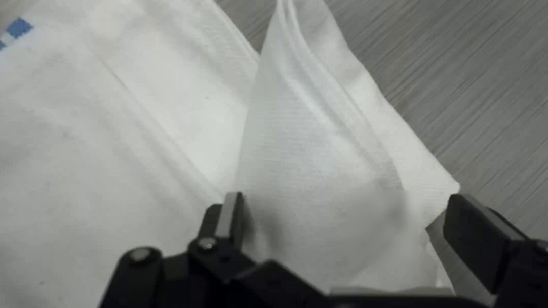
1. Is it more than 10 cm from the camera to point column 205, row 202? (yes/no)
Yes.
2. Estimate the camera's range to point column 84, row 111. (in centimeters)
18.0
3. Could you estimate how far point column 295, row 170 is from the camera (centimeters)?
15.3
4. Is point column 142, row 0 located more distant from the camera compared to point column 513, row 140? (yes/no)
No.
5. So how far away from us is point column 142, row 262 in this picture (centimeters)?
10.1
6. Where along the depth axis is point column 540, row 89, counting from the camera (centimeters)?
22.9
